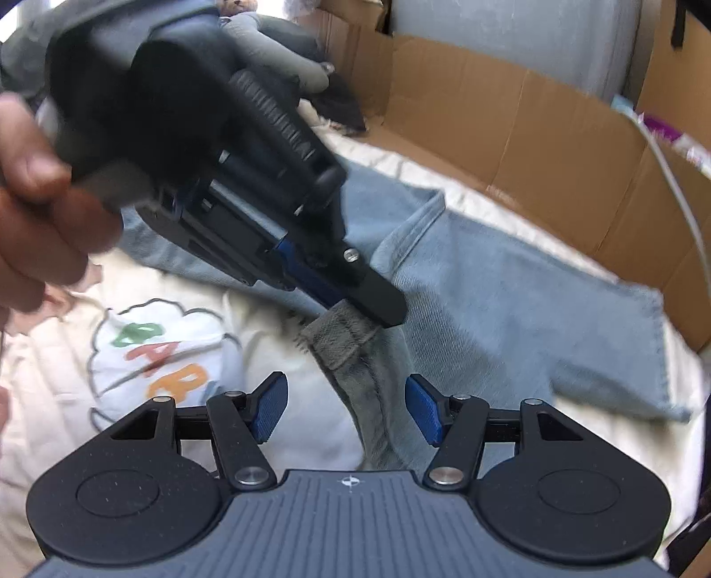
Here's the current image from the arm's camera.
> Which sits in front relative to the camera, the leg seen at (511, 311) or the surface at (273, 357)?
surface at (273, 357)
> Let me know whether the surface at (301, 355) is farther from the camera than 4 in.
Yes.
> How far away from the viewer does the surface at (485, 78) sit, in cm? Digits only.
41.9
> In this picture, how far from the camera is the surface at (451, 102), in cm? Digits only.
49.6
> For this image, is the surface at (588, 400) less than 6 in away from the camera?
No.
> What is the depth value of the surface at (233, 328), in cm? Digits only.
24.8
